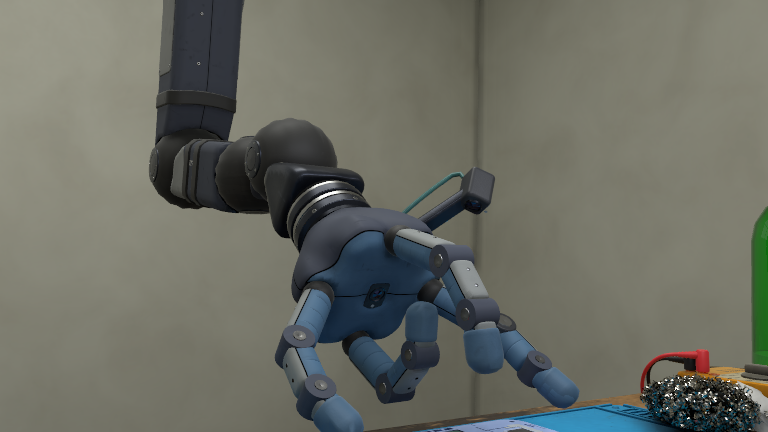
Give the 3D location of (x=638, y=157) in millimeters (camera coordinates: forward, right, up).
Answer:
(2422, 922, 212)

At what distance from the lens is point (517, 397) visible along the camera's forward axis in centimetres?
288.4

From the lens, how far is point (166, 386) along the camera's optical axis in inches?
93.97

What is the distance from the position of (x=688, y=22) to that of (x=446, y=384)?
5.847ft

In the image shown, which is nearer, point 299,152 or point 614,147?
point 299,152

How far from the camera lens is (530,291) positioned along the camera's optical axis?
2850 mm

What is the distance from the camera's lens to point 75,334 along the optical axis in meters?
2.238

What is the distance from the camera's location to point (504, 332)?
42.0cm

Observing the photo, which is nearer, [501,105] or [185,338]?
[185,338]

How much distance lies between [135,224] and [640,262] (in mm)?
1798

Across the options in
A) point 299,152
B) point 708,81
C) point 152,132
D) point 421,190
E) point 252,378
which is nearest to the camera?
point 299,152

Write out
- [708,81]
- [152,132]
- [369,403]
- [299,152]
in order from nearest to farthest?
1. [299,152]
2. [708,81]
3. [152,132]
4. [369,403]

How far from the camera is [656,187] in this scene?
235.2cm

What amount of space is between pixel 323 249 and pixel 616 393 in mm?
2323

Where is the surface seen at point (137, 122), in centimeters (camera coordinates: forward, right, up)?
(237.4, -87.5, 33.2)

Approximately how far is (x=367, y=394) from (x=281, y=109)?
4.051 feet

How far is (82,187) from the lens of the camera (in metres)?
2.270

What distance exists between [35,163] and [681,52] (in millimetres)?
2203

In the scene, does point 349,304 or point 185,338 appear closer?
point 349,304

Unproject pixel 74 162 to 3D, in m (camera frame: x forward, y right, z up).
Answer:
(2.260, -1.046, 0.181)

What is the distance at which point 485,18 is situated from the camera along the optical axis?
3.197 meters

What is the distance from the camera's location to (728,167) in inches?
83.91

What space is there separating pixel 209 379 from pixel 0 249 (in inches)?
32.82
